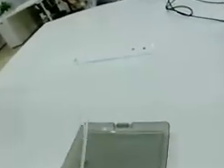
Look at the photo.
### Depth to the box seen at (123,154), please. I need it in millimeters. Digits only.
277

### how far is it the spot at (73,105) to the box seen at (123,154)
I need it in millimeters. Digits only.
205

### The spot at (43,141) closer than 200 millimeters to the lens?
no

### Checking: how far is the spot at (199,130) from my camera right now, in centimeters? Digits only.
28.7

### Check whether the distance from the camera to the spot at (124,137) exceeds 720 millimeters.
no

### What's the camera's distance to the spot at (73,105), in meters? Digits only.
0.437

